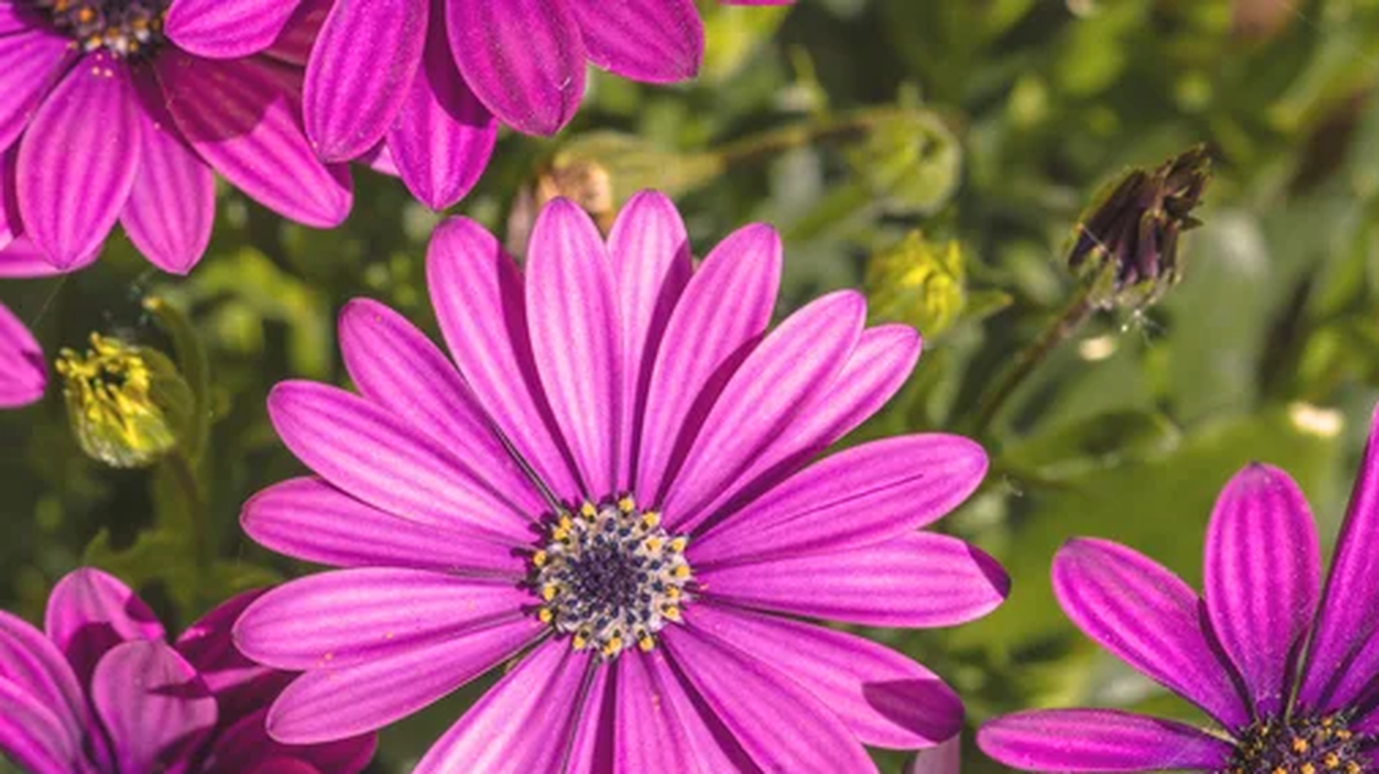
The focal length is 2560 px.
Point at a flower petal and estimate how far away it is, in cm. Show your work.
Position in the image: (1263, 579)
Edges: (1260, 467), (1263, 715)
Size in the image = sqrt((1263 - 1260)^2 + (715 - 467)^2) = 248 px
True size ≈ 2.0 cm
Depth = focal length * true size / size in the image = 2560 * 2.0 / 248 = 20.6 cm
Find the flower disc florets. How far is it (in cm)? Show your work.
Position in the image: (611, 576)
Edges: (532, 560), (688, 592)
Size in the image = sqrt((688 - 532)^2 + (592 - 560)^2) = 159 px
True size ≈ 1.4 cm
Depth = focal length * true size / size in the image = 2560 * 1.4 / 159 = 22.5 cm
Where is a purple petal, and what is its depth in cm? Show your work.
Position in the image: (873, 584)
Edges: (707, 587), (1006, 581)
Size in the image = sqrt((1006 - 707)^2 + (587 - 581)^2) = 299 px
True size ≈ 2.5 cm
Depth = focal length * true size / size in the image = 2560 * 2.5 / 299 = 21.4 cm
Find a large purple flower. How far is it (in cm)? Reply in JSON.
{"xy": [617, 565], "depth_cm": 22.2}
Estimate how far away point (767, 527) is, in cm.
21.8
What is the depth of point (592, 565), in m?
0.223
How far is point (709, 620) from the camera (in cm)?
22.3
